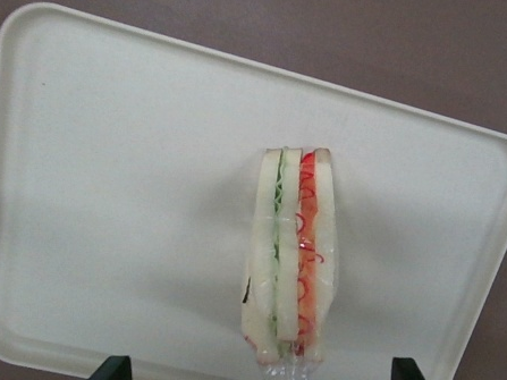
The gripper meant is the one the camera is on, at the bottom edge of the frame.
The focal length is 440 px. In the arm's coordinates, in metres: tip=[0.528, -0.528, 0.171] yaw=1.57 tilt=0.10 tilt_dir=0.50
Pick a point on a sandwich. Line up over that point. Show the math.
Sandwich: pixel (292, 273)
Where the gripper would land: (268, 271)
Offset right in the picture ≈ 0.014 m
Offset up in the picture ≈ -0.001 m
Picture right, in the arm's axes = (cos(yaw), sin(yaw)) = (cos(1.57), sin(1.57)) = (0.001, 1.000)
Picture up, in the arm's axes = (-sin(yaw), cos(yaw)) = (-1.000, 0.001)
Move = offset right × picture right + offset up × picture up = 0.014 × (0.001, 1.000) + (-0.001) × (-1.000, 0.001) = (0.001, 0.014) m
New position = tip + move = (0.528, -0.528) + (0.001, 0.014) = (0.529, -0.514) m
Distance to move = √(0.001² + 0.014²) = 0.014 m
Already lined up (within 0.02 m)? 0.014 < 0.02, so yes
